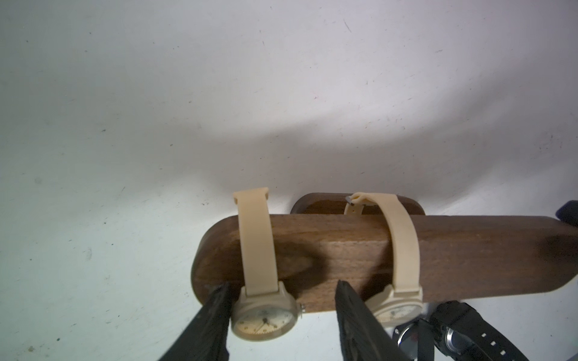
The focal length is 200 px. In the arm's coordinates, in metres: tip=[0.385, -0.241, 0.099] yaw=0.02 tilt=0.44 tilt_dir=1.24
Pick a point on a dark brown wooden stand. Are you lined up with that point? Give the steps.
Dark brown wooden stand: pixel (486, 256)
Where the gripper would land: (285, 292)
Offset right in the picture ≈ 0.111 m
Offset up in the picture ≈ 0.009 m
Picture right, in the arm's axes = (cos(yaw), sin(yaw)) = (cos(0.02), sin(0.02)) = (1.000, 0.020)
Picture up, in the arm's axes = (-sin(yaw), cos(yaw)) = (-0.020, 1.000)
Move = offset right * picture right + offset up * picture up = 0.111 * (1.000, 0.020) + 0.009 * (-0.020, 1.000) = (0.111, 0.011) m
New position = tip + move = (0.385, -0.241) + (0.111, 0.011) = (0.496, -0.230) m
Distance to move = sqrt(0.111^2 + 0.011^2) = 0.112 m
Lined up (within 0.02 m)? 0.112 >= 0.02, so no
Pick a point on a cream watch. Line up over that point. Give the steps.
Cream watch: pixel (396, 306)
Where the gripper would land: (285, 292)
Offset right in the picture ≈ 0.051 m
Offset up in the picture ≈ -0.006 m
Picture right, in the arm's axes = (cos(yaw), sin(yaw)) = (cos(0.02), sin(0.02)) = (1.000, 0.020)
Picture up, in the arm's axes = (-sin(yaw), cos(yaw)) = (-0.020, 1.000)
Move = offset right * picture right + offset up * picture up = 0.051 * (1.000, 0.020) + (-0.006) * (-0.020, 1.000) = (0.051, -0.005) m
New position = tip + move = (0.385, -0.241) + (0.051, -0.005) = (0.436, -0.246) m
Distance to move = sqrt(0.051^2 + (-0.005)^2) = 0.051 m
Lined up before the move (within 0.02 m)? 0.051 >= 0.02, so no
